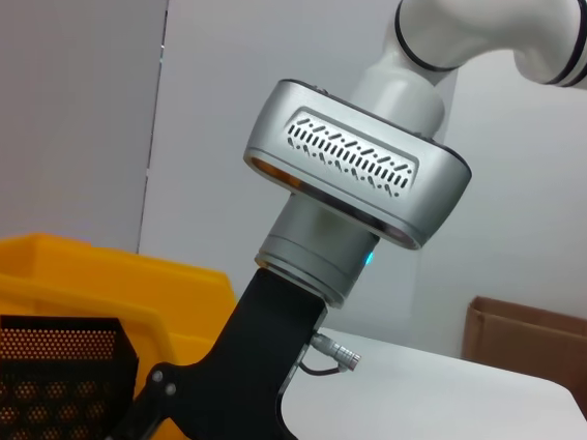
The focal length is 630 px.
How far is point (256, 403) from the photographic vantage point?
12.21 inches

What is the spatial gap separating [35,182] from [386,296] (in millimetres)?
467

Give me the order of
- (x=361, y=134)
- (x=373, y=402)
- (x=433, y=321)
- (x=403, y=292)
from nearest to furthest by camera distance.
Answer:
(x=361, y=134), (x=373, y=402), (x=403, y=292), (x=433, y=321)

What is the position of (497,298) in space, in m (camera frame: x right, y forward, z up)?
(0.883, 2.758, -0.342)

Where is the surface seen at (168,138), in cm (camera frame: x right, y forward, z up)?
(-17.8, 89.7, 11.6)

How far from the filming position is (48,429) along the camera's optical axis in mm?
336

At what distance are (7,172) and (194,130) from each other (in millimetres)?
317

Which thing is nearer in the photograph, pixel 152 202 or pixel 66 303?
pixel 66 303

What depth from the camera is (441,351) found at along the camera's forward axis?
9.226ft

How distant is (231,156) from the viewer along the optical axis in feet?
2.90

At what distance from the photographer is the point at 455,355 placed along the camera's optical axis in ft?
9.26

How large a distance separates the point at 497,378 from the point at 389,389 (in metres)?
0.17

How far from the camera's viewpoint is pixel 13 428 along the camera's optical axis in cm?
32.8

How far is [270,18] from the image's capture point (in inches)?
33.59

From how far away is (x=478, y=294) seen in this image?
9.069 feet

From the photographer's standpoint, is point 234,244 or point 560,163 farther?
point 560,163

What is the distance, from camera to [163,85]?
0.89 m

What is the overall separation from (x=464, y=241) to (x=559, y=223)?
1.288 ft

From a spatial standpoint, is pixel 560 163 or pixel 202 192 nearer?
pixel 202 192

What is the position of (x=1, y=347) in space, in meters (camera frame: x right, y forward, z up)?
(-0.168, 0.361, -0.073)

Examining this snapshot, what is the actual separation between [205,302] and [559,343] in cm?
221.9

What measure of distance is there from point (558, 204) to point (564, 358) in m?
0.65

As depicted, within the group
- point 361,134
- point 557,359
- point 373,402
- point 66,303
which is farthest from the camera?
point 557,359
